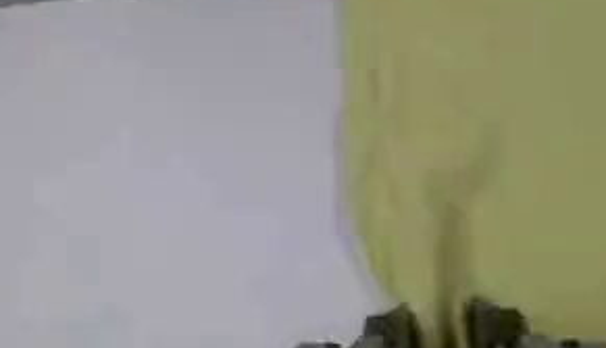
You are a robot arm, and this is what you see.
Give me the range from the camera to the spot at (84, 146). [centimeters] 36.3 cm
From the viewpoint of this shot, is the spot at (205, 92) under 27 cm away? No
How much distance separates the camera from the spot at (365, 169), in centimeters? 30.0 cm
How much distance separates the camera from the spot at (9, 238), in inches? 12.3 in
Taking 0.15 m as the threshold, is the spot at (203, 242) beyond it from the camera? Yes
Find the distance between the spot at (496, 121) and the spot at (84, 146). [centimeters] 20.5 cm
